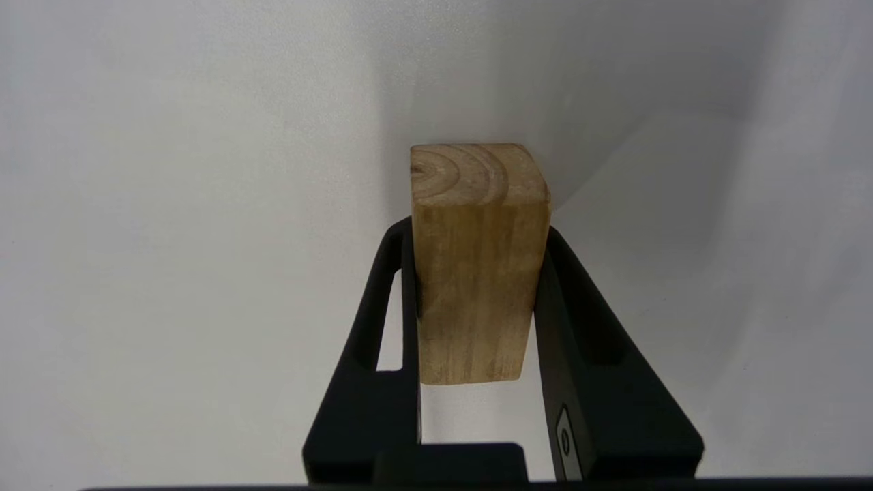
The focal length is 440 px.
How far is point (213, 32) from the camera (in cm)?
11.0
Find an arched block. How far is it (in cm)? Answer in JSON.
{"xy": [478, 273], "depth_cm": 9.1}
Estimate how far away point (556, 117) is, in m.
0.108
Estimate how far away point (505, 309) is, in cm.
9.7
